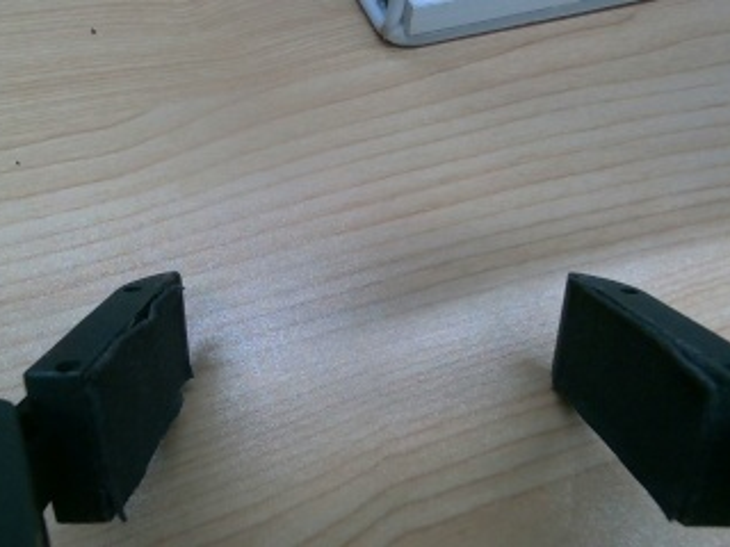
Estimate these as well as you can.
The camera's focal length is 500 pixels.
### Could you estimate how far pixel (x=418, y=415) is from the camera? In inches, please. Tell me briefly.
Roughly 4.0 inches.

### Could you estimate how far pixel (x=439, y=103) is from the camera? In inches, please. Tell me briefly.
Roughly 5.7 inches.

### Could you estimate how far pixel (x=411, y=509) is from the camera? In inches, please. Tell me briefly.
Roughly 3.7 inches.

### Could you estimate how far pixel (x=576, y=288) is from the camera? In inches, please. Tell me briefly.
Roughly 3.4 inches.

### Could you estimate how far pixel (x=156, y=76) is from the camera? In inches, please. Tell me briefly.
Roughly 5.6 inches.

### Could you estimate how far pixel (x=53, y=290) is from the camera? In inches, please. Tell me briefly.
Roughly 4.2 inches.

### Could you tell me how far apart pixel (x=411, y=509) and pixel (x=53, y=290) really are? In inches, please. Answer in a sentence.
My estimate is 3.6 inches.

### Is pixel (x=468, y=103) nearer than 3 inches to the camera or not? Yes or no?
No.

